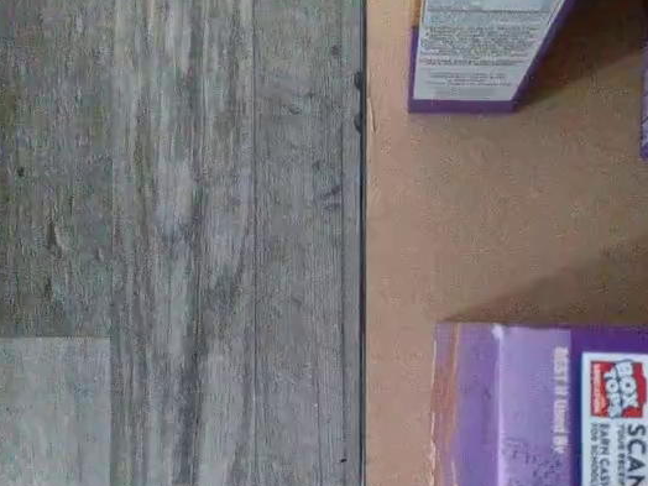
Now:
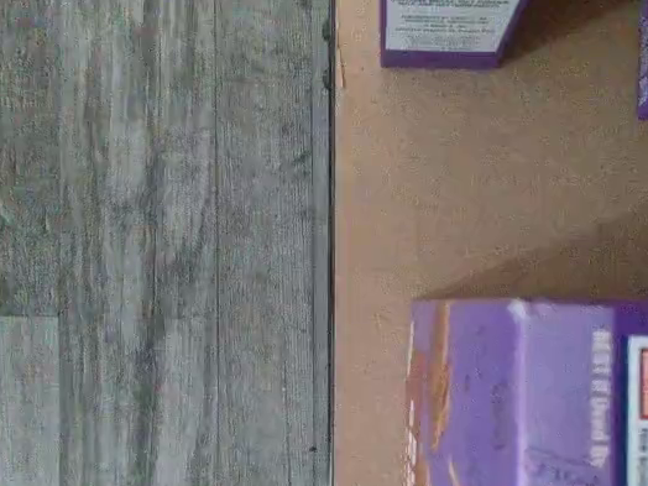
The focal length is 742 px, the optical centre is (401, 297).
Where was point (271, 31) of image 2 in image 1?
[305, 77]
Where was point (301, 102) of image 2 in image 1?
[332, 141]
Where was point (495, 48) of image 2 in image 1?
[511, 97]
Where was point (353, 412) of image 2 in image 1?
[382, 425]
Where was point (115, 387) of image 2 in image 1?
[162, 403]
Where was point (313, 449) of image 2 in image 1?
[343, 460]
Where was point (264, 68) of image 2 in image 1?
[298, 111]
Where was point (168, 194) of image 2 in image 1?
[211, 225]
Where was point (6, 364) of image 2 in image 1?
[62, 381]
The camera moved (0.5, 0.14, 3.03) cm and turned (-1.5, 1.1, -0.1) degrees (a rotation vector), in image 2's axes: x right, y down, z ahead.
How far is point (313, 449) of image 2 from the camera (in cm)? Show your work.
Same point in image 1: (343, 460)
Lens distortion: small
Corrected for the turn = (343, 460) rotated by (1.5, -1.1, 0.1) degrees = (329, 440)
Parallax in x = 329 - 313 = 16 px
Pixels from centre = 329 - 401 = -72 px
Depth = (focal length * move right - pixels from centre * move ahead) / parallax = (742 * 0.5 - (-72) * 3.03) / 16 = (371 - (-218.16)) / 16 = 589.16 / 16 = 36.8 cm
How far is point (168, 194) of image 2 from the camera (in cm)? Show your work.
Same point in image 1: (211, 225)
Lens distortion: small
Corrected for the turn = (211, 225) rotated by (1.5, -1.1, 0.1) degrees = (195, 205)
Parallax in x = 195 - 168 = 27 px
Pixels from centre = 195 - 401 = -206 px
Depth = (focal length * move right - pixels from centre * move ahead) / parallax = (742 * 0.5 - (-206) * 3.03) / 27 = (371 - (-624.18)) / 27 = 995.18 / 27 = 36.9 cm
